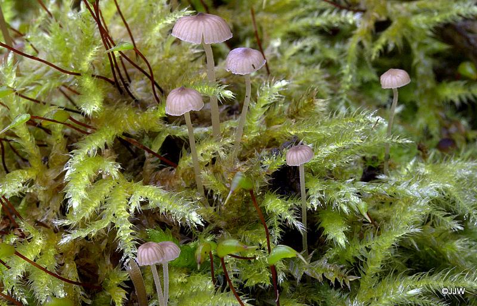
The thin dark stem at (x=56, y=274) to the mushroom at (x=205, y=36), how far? 0.033 metres
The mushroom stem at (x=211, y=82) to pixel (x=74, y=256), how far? 0.027 metres
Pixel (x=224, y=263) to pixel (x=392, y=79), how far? 0.031 metres
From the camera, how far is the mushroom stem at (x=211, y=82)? 0.082 metres
